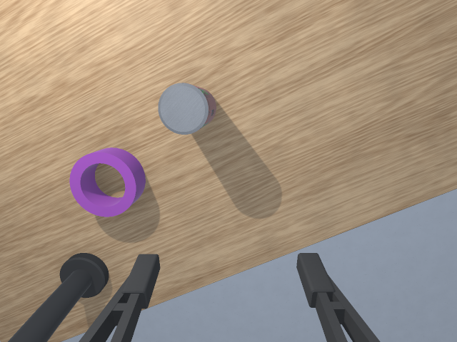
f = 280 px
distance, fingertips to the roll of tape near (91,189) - 18 inches
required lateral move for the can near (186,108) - left
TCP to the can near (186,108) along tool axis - 10 inches
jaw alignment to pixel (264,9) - 2 inches right / 6 inches up
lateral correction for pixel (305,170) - right
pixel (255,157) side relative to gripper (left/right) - right
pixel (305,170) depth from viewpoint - 20 inches
